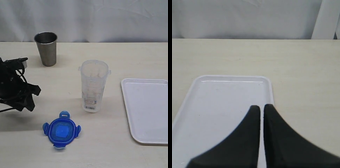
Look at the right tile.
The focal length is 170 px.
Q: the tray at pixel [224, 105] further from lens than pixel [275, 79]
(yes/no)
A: no
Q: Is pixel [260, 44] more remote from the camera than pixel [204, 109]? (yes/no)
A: yes
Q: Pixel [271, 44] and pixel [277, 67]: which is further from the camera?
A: pixel [271, 44]
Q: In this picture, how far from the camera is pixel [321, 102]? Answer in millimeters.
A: 384 millimeters
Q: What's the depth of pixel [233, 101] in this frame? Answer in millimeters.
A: 380 millimeters
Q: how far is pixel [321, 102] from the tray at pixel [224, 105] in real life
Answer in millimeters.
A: 212 millimeters
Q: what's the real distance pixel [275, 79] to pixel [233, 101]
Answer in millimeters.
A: 129 millimeters
